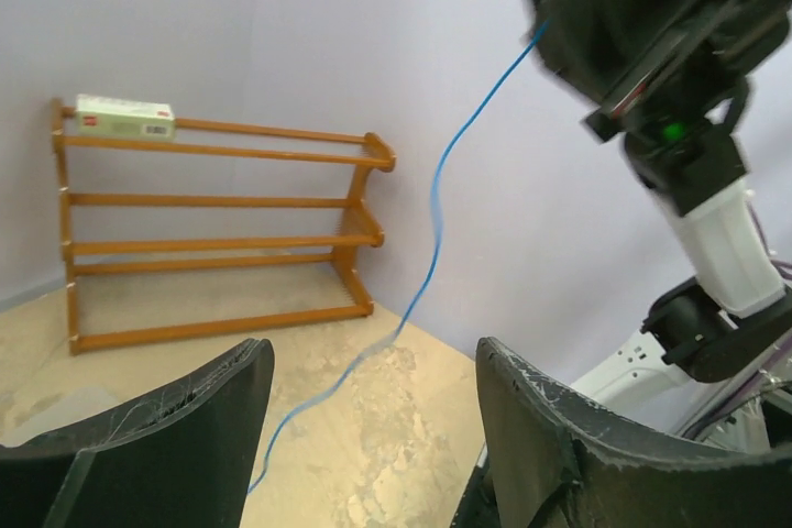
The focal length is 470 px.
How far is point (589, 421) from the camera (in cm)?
8.1
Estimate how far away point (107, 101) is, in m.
0.612
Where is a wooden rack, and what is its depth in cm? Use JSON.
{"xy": [360, 230], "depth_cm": 92.1}
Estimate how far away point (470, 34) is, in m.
0.752
